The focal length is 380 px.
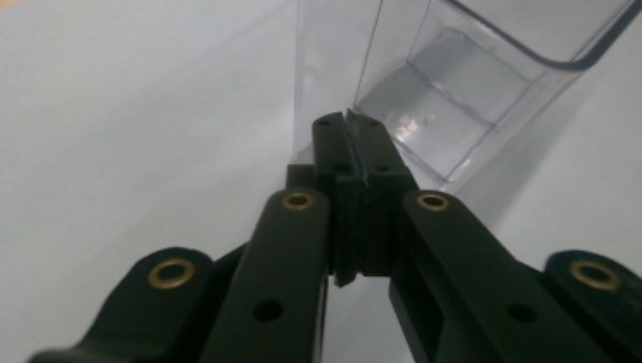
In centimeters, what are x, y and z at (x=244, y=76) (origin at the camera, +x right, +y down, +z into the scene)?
(-3.6, -5.0, 17.9)

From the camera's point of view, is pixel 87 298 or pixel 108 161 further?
pixel 108 161

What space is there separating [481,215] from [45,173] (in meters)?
0.18

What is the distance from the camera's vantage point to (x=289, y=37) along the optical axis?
19.4 cm

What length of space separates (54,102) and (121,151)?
41 millimetres

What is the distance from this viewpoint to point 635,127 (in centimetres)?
18.6

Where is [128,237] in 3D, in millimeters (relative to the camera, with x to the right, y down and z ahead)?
(-72, 21, 140)

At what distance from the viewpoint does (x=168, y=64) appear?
178mm

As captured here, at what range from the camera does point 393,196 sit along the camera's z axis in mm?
88

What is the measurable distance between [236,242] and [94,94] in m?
0.10

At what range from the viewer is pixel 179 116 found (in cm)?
16.6

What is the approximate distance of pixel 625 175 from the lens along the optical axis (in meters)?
0.17

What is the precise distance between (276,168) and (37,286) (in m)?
0.10

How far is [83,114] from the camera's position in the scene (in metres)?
0.16

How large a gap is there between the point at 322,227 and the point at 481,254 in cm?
2.9

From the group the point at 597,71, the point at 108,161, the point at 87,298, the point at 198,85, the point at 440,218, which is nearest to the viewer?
the point at 440,218

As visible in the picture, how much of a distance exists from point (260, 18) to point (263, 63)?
32 mm

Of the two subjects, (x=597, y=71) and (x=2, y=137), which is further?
(x=597, y=71)

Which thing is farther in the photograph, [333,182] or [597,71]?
[597,71]

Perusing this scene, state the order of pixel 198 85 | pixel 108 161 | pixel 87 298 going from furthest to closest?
pixel 198 85 > pixel 108 161 > pixel 87 298

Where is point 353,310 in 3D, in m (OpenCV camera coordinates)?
(0.012, 0.046, 0.135)

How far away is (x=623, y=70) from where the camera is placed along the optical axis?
20.3cm

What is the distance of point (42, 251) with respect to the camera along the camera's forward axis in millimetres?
134
